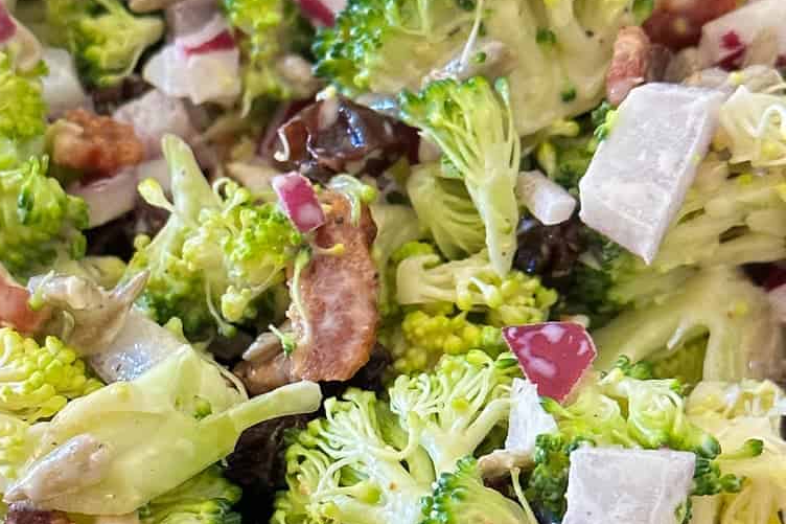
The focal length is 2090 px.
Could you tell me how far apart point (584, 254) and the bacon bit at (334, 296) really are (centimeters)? 3.0 centimeters
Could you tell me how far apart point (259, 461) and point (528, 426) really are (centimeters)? 3.3 centimeters
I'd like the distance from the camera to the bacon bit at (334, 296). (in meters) 0.237 meters
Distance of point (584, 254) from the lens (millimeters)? 241 millimeters
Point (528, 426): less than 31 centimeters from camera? Yes
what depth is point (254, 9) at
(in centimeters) 26.4 centimeters
